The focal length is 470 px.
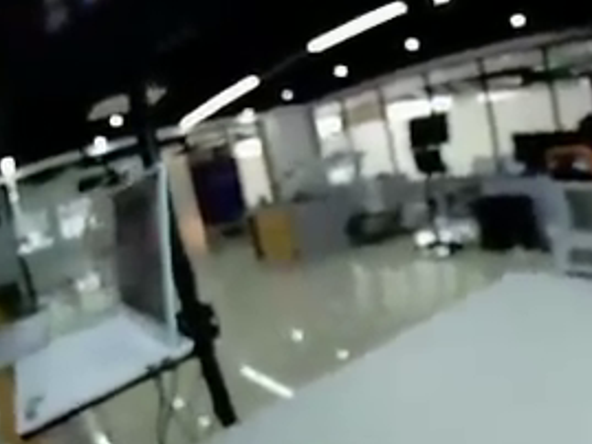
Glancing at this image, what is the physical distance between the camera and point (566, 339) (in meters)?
0.681

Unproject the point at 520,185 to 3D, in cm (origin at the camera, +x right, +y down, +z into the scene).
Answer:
(212.2, -44.3, 414.9)

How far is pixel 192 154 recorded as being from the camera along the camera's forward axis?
5982 mm

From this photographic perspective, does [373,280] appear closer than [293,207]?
Yes

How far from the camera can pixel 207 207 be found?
19.681 ft

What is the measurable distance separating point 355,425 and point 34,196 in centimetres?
591.6

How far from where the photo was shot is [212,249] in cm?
604.1

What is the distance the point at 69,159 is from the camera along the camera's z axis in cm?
555.0

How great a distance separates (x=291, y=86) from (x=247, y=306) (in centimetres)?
304.0

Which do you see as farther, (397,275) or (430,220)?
(430,220)

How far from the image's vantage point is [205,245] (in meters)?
6.022

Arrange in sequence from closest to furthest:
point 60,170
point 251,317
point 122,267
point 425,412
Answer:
1. point 425,412
2. point 122,267
3. point 251,317
4. point 60,170

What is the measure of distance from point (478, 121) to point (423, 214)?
137.8 centimetres

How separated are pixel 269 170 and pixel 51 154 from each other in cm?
283.8

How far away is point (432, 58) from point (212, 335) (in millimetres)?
5577

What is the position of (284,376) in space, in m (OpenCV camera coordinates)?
(-0.071, 0.958, 2.789)

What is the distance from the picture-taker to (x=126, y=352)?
637mm

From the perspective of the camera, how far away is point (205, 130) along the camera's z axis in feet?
19.642

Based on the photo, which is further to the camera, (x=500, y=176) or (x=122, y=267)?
(x=500, y=176)

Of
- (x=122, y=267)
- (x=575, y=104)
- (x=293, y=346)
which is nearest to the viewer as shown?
(x=122, y=267)

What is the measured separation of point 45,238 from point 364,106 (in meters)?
4.325

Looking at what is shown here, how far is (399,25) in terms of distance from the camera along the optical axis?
548.9cm

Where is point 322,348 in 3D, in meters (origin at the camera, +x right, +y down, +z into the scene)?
(0.181, 0.860, 3.104)
